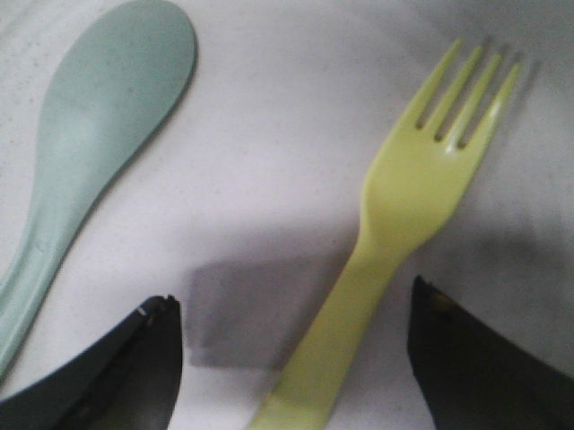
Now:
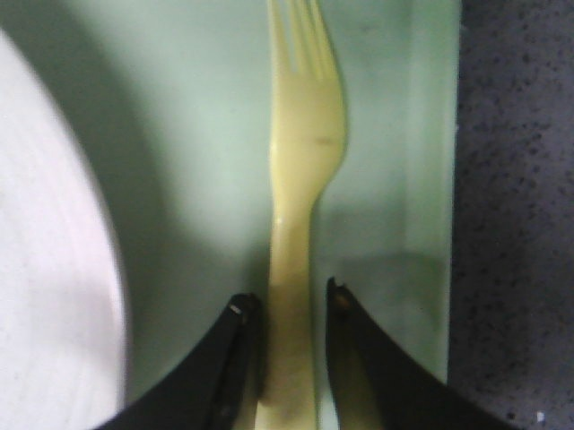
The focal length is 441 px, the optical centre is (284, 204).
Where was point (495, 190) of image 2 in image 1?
out of view
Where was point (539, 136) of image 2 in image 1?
out of view
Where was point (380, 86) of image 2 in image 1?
out of view
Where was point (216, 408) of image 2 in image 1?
on the gripper
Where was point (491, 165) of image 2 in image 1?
out of view
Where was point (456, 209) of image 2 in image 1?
out of view
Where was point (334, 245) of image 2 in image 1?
out of view
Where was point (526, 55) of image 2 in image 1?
out of view
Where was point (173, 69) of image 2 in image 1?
out of view
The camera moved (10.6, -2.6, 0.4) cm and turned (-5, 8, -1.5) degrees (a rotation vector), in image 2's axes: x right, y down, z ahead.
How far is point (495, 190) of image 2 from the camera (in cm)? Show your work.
Match in image 1: out of view, so can't triangulate
Estimated depth ≈ 12.7 cm
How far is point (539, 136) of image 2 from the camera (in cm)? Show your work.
Match in image 1: out of view, so can't triangulate
Estimated depth ≈ 12.5 cm
